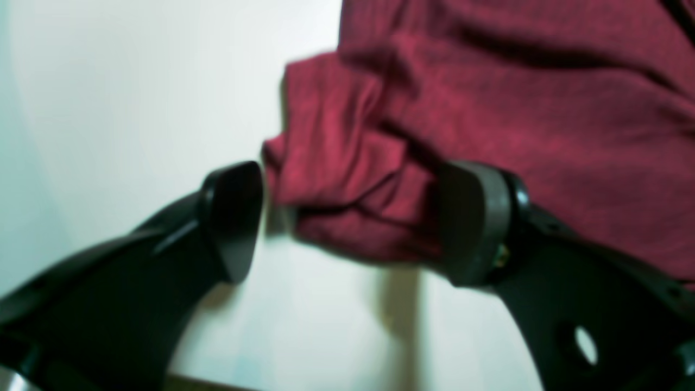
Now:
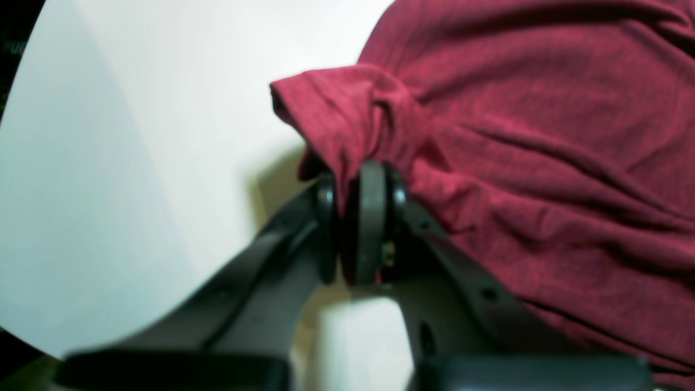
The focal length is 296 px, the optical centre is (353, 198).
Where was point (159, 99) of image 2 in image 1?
out of view
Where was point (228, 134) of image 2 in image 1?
[99, 19]
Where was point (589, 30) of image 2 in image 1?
out of view
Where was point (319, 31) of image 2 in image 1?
out of view
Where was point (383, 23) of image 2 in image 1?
out of view
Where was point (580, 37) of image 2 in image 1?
out of view
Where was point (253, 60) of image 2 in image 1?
out of view
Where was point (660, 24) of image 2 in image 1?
out of view
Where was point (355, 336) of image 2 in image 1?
[267, 273]
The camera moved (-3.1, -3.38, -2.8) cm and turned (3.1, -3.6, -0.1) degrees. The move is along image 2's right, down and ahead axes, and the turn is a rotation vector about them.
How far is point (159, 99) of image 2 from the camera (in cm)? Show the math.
Match in image 1: out of view, so can't triangulate
Depth by eye ≈ 15.9 cm
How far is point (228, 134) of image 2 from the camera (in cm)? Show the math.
Match in image 1: (99, 19)
Lens distortion: small
Without the rotation = (99, 19) rotated by (-3.1, 3.6, 0.1) degrees = (137, 48)
Disparity in x = 137 − 228 = -91 px
Pixels from centre = 137 − 353 = -216 px
Depth = (focal length × move right − pixels from centre × move ahead) ÷ disparity = (296 × (-3.1) − (-216) × (-2.8)) ÷ (-91) = (-917.6 − 604.8) ÷ (-91) = -1522.4 ÷ (-91) = 16.7 cm
